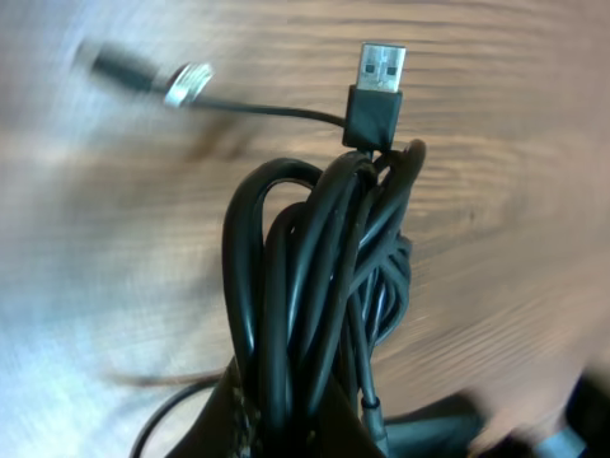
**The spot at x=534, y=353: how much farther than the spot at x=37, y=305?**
~0.312 meters

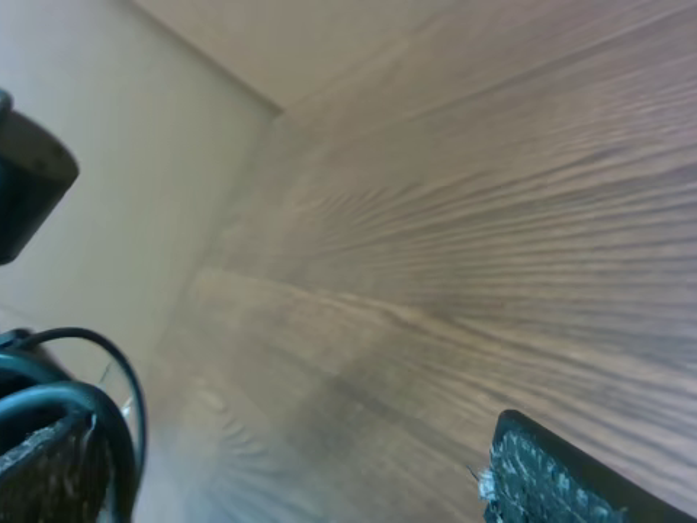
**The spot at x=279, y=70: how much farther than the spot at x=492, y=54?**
~0.415 meters

